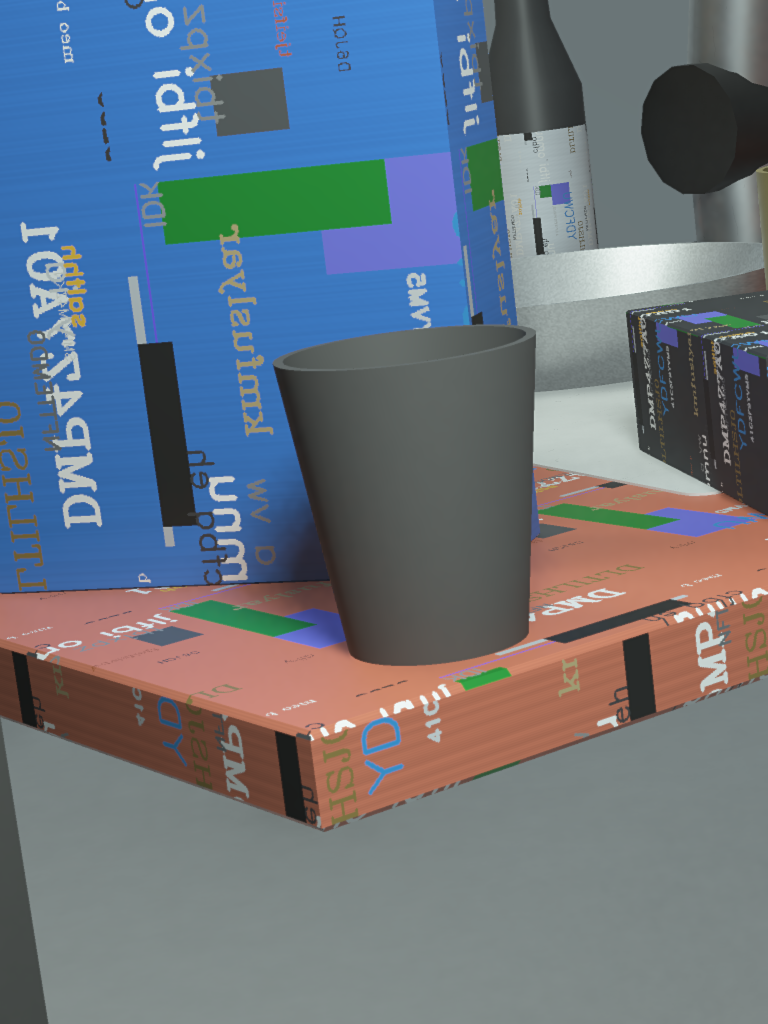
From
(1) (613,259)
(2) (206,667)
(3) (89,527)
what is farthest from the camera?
(1) (613,259)

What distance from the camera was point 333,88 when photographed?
0.782m

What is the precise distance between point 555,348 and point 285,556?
0.358 metres

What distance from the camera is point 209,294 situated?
0.813 m

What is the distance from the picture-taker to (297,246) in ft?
2.620

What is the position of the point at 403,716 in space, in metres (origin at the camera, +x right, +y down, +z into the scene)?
(0.005, 0.057, 0.664)

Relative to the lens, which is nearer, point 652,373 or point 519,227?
point 652,373

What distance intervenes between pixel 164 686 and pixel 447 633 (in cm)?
8.7

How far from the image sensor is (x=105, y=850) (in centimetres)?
326.7

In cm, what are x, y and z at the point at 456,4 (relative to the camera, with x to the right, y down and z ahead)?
(2.4, -16.7, 78.9)

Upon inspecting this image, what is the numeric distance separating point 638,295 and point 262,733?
522 mm

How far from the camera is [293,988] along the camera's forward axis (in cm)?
271.3

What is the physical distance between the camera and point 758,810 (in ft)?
10.208

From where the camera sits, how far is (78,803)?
348.9cm

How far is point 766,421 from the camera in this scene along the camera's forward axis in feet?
2.690

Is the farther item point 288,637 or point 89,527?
point 89,527

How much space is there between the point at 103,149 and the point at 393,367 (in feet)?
0.627

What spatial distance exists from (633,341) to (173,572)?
0.770 feet

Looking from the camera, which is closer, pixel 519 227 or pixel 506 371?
pixel 506 371

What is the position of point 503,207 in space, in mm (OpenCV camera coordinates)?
(41, -106, 830)

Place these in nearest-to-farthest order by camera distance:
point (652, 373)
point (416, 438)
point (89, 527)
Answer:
1. point (416, 438)
2. point (89, 527)
3. point (652, 373)

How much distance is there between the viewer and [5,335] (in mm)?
840

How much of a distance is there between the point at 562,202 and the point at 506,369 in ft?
2.316
